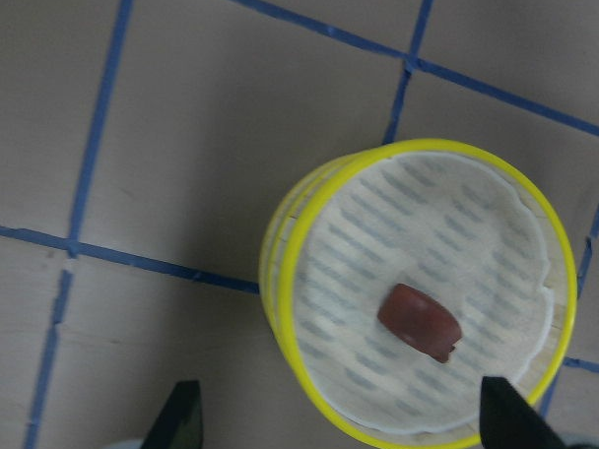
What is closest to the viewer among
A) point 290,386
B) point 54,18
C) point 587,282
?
point 54,18

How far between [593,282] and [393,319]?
11.24 inches

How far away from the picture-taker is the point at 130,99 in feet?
1.27

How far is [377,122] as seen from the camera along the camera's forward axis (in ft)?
1.39

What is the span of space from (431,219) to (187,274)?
21.4 cm

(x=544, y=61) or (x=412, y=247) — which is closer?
(x=412, y=247)

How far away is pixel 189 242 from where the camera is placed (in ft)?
1.33

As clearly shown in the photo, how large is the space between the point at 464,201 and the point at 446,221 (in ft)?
0.07

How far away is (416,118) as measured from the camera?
0.43 m

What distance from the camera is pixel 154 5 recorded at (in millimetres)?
383

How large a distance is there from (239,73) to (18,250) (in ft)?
0.79

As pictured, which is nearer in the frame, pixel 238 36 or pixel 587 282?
pixel 238 36

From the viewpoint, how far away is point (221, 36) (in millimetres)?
394

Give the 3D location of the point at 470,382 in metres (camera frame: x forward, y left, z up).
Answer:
(0.362, -0.136, -0.126)

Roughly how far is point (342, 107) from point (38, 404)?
14.71 inches

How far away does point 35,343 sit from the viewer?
1.280ft

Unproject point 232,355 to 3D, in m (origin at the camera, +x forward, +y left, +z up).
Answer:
(0.420, 0.062, -0.121)

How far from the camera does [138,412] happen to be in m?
0.41

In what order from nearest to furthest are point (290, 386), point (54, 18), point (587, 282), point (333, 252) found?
point (333, 252), point (54, 18), point (290, 386), point (587, 282)

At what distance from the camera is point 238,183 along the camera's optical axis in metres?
0.41

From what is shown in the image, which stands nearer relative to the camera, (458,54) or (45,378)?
(45,378)

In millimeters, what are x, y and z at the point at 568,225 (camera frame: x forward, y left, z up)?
(468, -277, -2)

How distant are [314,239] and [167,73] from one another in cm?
19.5
